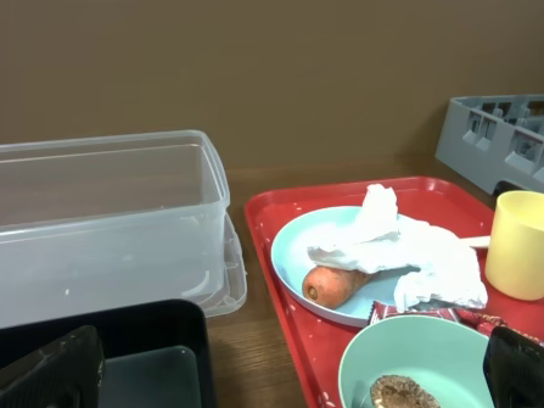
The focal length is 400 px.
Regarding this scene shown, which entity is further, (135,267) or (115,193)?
(115,193)

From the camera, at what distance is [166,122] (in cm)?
57.3

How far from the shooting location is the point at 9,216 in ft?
1.438

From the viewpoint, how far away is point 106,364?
0.300m

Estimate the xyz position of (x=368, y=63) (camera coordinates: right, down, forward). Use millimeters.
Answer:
(146, -212, 592)

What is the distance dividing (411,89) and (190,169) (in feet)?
1.265

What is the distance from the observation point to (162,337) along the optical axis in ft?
1.010

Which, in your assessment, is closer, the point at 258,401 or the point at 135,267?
the point at 258,401

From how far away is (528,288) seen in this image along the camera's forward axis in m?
0.338

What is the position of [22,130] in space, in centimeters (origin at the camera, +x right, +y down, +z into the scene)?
(-32.8, -9.6, 54.0)

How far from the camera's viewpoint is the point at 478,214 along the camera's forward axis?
18.77 inches

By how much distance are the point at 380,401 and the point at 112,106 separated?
0.489m

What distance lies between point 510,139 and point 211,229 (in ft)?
1.395

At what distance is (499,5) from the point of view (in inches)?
23.29

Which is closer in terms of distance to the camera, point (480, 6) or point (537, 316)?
point (537, 316)

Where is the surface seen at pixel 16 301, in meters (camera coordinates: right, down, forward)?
(-0.189, 0.072, 0.303)

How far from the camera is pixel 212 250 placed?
0.332 meters

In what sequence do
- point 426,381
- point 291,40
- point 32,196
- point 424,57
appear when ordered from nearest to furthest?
point 426,381
point 32,196
point 291,40
point 424,57

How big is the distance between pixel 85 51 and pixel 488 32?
0.594 meters

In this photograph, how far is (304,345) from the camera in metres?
0.312

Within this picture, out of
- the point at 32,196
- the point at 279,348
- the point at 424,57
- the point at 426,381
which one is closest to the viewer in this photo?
the point at 426,381

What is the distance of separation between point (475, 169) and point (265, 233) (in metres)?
0.343

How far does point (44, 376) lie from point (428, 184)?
1.791 feet
